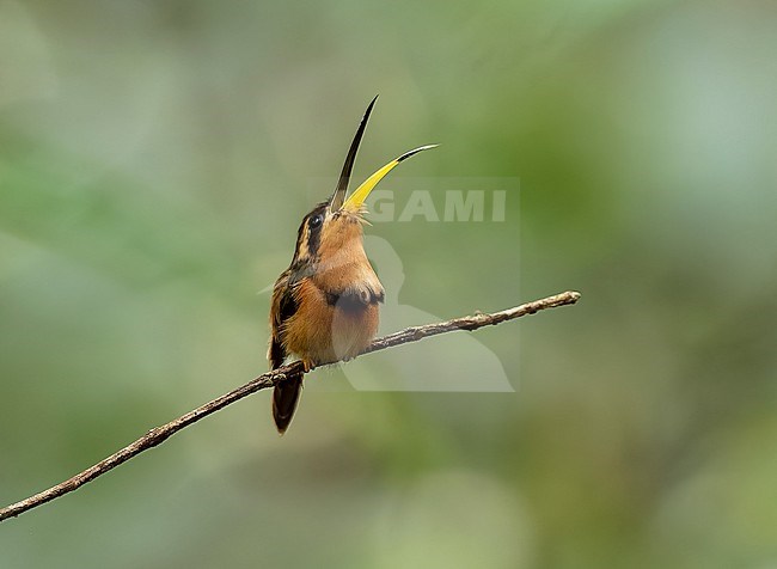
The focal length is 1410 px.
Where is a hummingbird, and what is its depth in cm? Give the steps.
Position in the image: (326, 283)
Edges: (281, 434), (377, 97)
Apparent span = √((377 - 281)² + (434 - 97)²) = 350 px
Real span ≈ 8.2 cm
Distance from the camera = focal length × real span / apparent span = 1410 × 8.2 / 350 = 33.0 cm
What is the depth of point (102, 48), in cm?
40.9
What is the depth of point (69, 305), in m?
0.384
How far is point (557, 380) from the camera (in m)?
0.379
